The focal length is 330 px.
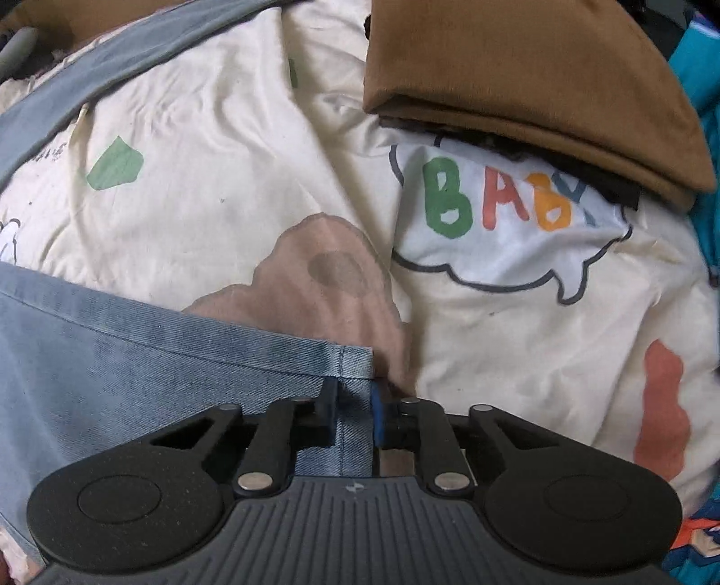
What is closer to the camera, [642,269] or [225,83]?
[642,269]

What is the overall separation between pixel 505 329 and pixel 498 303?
15 millimetres

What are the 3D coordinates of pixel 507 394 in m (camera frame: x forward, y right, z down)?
(0.155, 0.076, 0.045)

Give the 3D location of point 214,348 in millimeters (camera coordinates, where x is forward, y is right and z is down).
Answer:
(161, -75, 22)

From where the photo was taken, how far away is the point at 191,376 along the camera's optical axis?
15.9 cm

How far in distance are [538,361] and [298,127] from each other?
18.9 cm

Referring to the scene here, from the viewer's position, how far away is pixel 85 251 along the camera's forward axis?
177 mm

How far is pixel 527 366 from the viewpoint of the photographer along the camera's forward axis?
0.158 metres

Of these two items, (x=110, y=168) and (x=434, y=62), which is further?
(x=110, y=168)

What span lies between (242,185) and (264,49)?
166 millimetres

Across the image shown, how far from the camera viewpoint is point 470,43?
0.465 ft

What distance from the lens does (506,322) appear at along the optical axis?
0.167 metres

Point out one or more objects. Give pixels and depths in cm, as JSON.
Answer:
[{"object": "folded brown garment", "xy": [531, 81], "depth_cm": 14.3}]

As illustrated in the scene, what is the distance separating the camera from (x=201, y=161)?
0.648 ft

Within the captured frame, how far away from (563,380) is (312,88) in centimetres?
25.6

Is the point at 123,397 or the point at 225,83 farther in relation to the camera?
the point at 225,83

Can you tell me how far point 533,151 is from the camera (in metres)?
0.188

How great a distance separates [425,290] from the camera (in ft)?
0.570
